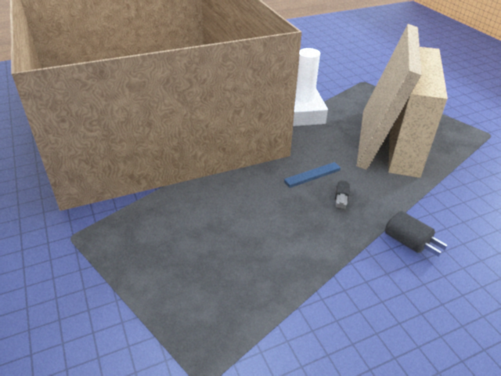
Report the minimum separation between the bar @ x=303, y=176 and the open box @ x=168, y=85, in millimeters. About 42 mm.
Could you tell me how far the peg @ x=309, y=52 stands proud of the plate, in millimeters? About 69 mm.
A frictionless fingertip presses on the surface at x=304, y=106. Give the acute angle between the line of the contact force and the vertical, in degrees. About 2°.
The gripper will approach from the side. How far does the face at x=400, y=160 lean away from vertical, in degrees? About 0°.
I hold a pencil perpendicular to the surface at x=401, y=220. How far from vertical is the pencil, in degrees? About 2°.
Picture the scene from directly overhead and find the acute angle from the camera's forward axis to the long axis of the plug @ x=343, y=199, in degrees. About 12°.
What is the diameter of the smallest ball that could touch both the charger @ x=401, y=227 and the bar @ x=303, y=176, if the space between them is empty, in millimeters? About 103 mm.
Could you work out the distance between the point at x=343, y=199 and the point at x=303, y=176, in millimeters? About 64 mm.
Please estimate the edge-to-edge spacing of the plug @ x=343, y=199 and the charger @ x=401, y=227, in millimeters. About 49 mm.
